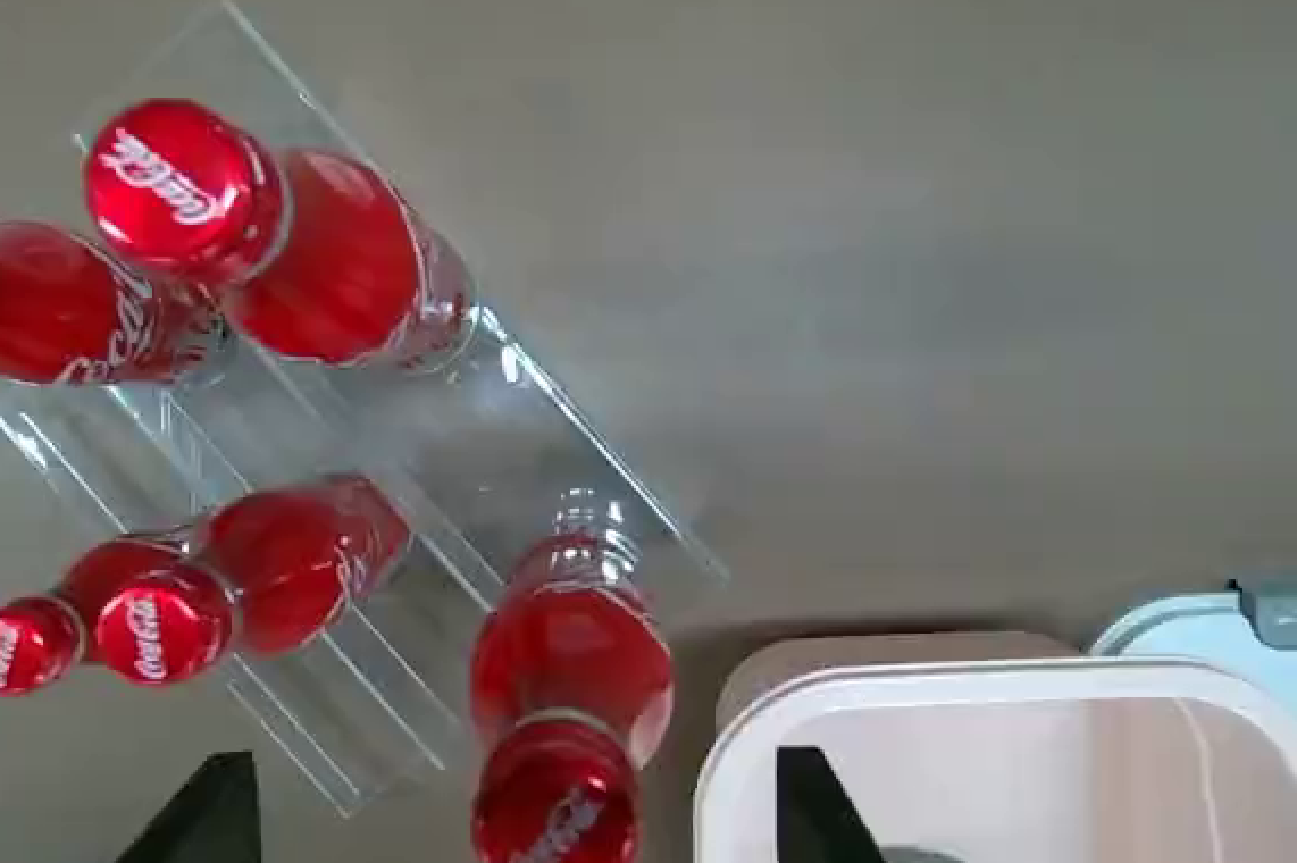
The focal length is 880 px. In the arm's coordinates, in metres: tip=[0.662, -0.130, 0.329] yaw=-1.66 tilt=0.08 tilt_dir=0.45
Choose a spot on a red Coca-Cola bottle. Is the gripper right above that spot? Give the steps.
Red Coca-Cola bottle: pixel (275, 566)
Spot straight below the gripper: (524, 754)
Offset right in the picture ≈ -0.083 m
Offset up in the picture ≈ 0.016 m
Picture right, in the arm's axes = (cos(yaw), sin(yaw)) = (cos(-1.66), sin(-1.66)) = (-0.089, -0.996)
Picture up, in the arm's axes = (-sin(yaw), cos(yaw)) = (0.996, -0.089)
Move = offset right × picture right + offset up × picture up = -0.083 × (-0.089, -0.996) + 0.016 × (0.996, -0.089) = (0.023, 0.081) m
New position = tip + move = (0.662, -0.130) + (0.023, 0.081) = (0.685, -0.049) m
Length of the move = √(0.023² + 0.081²) = 0.084 m
Lined up (within 0.02 m)? 0.084 ≥ 0.02, so no
